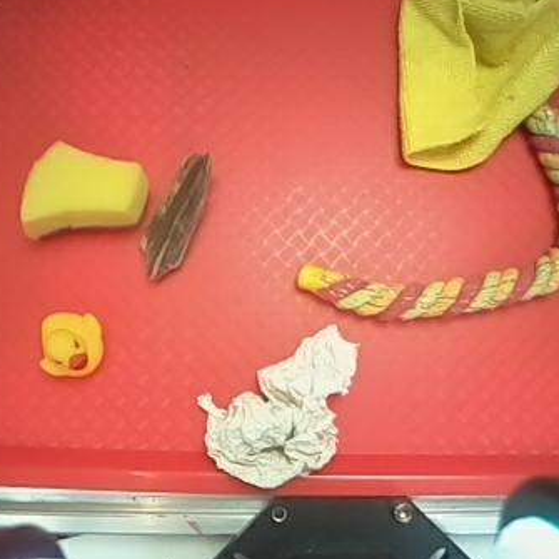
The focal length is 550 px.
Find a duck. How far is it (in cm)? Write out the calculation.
Location: (74, 344)
Edges: (72, 314), (72, 376)
Size in the image = 376 - 314 = 62 px
True size ≈ 3.1 cm
Distance from the camera = focal length × true size / size in the image = 550 × 3.1 / 62 = 27.5 cm
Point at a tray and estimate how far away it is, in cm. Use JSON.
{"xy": [289, 129], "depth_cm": 29.6}
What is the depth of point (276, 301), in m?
0.289
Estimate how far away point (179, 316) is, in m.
0.288
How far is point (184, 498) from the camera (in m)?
0.279
